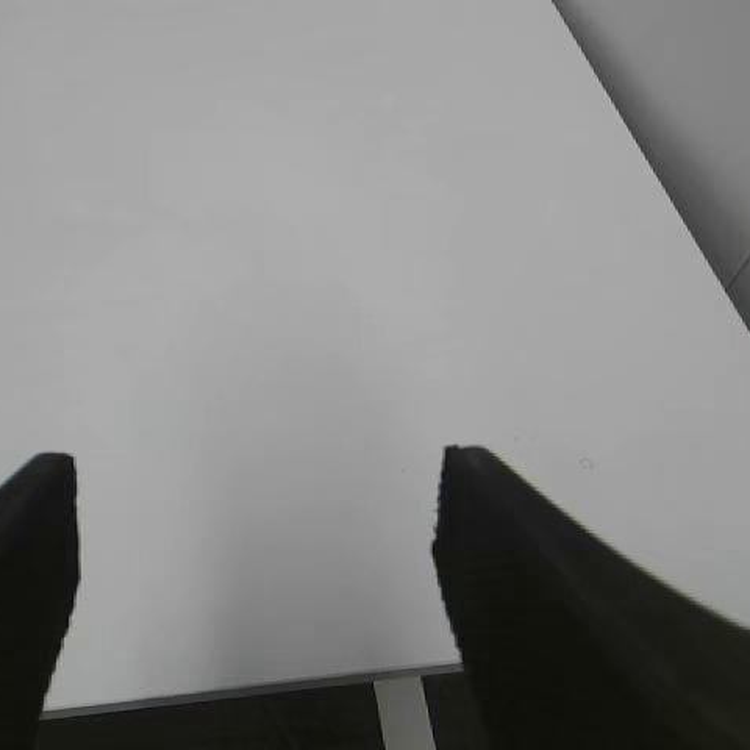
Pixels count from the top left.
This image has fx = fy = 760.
Locate the white leg and estimate the distance from the camera (cm).

(405,717), 31.8 centimetres

